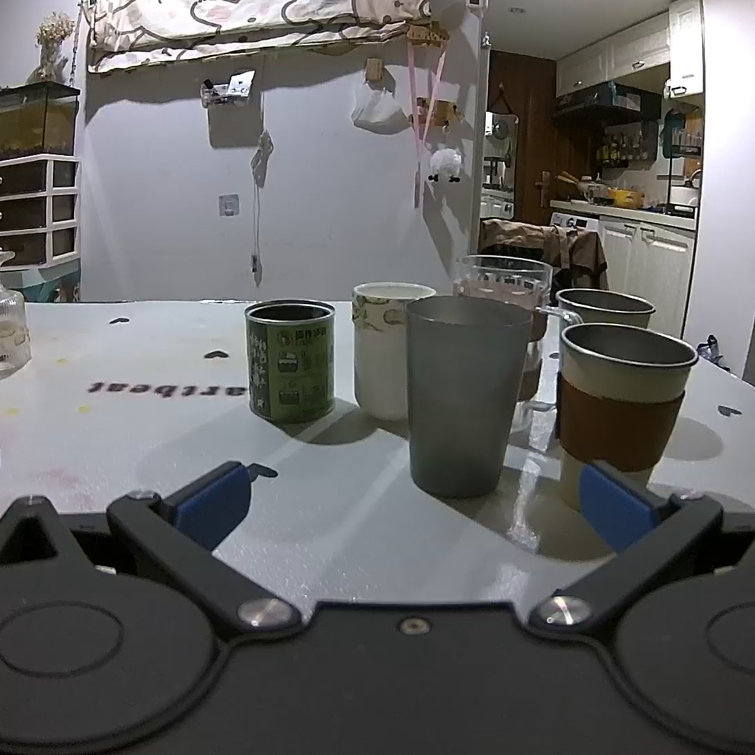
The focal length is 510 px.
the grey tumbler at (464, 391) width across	0.063 m.
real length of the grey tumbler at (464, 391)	0.127 m.
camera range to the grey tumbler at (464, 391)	0.276 m.
